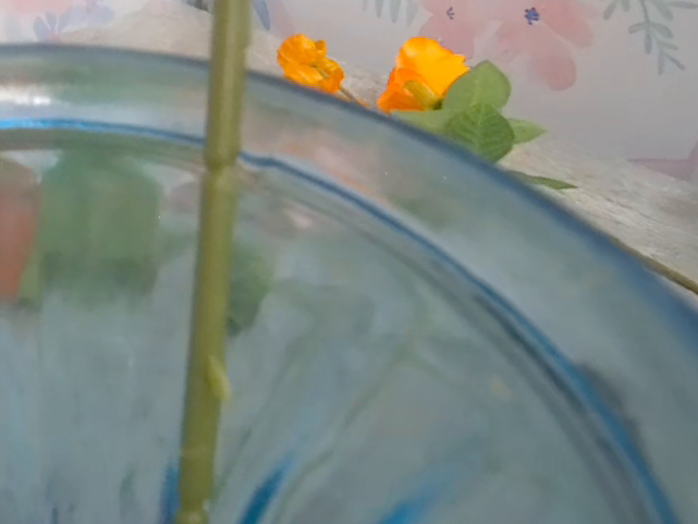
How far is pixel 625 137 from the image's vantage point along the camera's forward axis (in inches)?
28.45

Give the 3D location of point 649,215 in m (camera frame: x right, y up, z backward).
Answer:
(0.175, 0.031, -0.583)

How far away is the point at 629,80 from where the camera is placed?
27.66 inches

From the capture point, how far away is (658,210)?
0.594 meters

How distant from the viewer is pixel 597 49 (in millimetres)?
705

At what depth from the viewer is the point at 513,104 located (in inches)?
29.70

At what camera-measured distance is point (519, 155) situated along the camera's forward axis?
0.619 metres

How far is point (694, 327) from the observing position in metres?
0.078

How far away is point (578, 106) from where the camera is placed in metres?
0.729

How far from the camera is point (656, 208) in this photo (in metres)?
0.593
